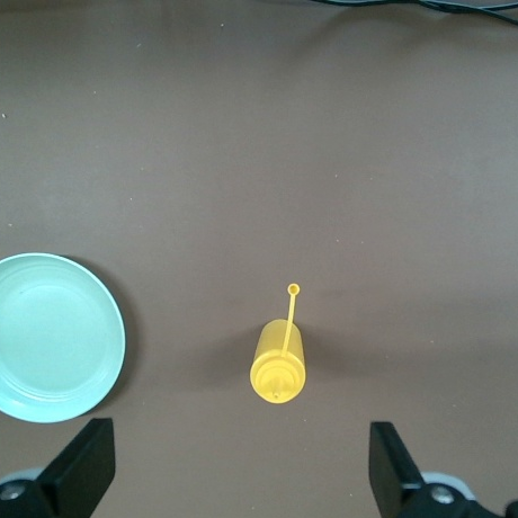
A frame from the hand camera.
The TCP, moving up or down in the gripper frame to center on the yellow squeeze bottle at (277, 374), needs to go 4.9 centimeters down.
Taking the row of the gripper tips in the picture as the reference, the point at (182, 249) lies above it.
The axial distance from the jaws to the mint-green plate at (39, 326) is 35.1 centimeters.
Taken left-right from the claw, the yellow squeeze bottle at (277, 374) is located 1.6 centimeters right.
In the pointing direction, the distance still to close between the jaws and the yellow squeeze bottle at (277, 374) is 19.6 centimeters.
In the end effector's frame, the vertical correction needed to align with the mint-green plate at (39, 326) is 4.5 centimeters down.
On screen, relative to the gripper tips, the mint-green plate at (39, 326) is higher.
